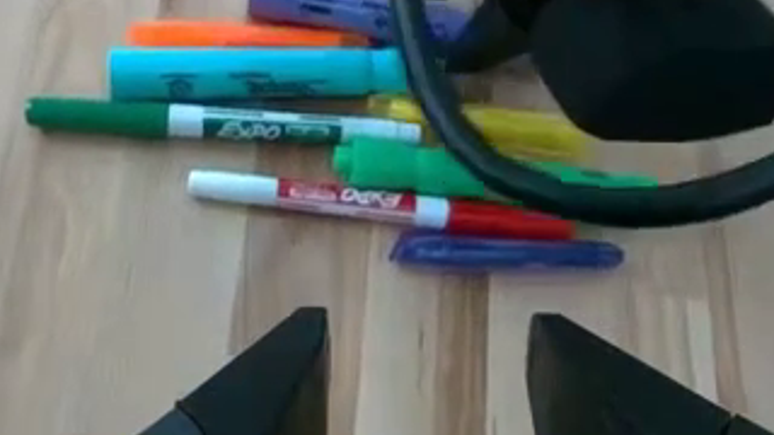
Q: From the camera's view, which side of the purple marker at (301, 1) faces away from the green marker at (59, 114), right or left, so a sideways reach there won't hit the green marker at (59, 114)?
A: Right
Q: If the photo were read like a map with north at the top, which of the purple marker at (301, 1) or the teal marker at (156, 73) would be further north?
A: The purple marker
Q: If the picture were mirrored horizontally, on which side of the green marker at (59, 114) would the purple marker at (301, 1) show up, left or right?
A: Left
